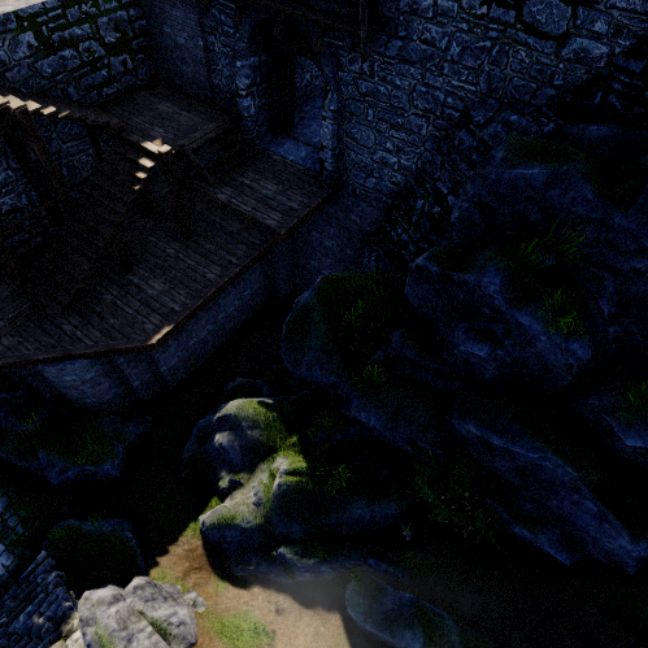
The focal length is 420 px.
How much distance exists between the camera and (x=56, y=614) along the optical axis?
9.56 m

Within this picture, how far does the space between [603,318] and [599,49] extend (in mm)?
4878

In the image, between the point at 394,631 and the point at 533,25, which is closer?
the point at 533,25

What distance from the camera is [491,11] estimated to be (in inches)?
333

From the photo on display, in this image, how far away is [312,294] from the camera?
39.5ft

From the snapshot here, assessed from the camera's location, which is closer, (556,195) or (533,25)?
(556,195)

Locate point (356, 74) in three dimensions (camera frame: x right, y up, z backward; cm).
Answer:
(80, 628, -1083)

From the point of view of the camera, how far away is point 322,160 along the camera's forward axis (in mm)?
12915

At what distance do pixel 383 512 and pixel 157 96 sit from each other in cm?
1482

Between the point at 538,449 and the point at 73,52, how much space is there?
1601cm

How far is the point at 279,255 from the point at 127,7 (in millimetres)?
8868

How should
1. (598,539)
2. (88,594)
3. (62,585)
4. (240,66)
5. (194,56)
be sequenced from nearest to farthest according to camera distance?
1. (598,539)
2. (88,594)
3. (62,585)
4. (240,66)
5. (194,56)

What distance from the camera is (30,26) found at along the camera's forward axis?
36.5 ft

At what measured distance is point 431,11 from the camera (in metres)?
9.03

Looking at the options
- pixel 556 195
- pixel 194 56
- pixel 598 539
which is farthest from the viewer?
pixel 194 56

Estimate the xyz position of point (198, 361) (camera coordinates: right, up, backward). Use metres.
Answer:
(-4.94, -1.49, -16.01)

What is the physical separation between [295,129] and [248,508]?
12.6m

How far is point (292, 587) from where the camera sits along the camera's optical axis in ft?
36.4

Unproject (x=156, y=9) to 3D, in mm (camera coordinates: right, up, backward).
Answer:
(-5187, 9648, -13077)

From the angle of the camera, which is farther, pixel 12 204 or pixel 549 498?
pixel 12 204

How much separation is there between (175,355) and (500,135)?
11.7 meters

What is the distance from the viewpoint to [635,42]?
24.9 feet

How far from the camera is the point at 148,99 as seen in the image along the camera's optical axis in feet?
46.1
